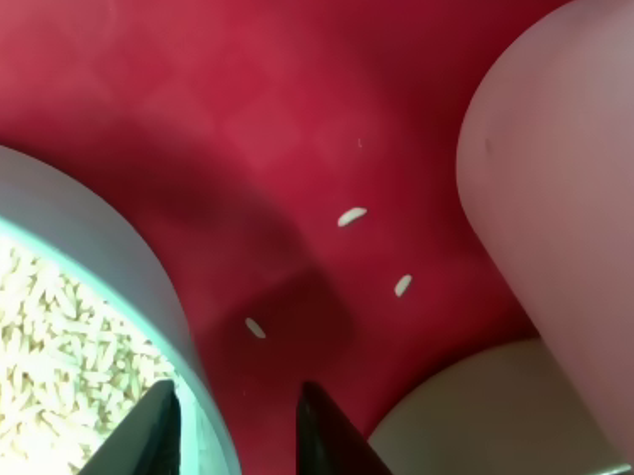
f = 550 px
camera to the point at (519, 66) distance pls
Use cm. Roughly 10 cm.
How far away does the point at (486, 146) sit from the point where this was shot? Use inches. Roughly 4 in.
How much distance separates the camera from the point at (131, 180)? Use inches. Roughly 4 in.
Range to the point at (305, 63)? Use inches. Roughly 4 in.
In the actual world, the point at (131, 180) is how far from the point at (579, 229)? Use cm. Roughly 8 cm.
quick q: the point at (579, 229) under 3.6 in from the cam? Yes.
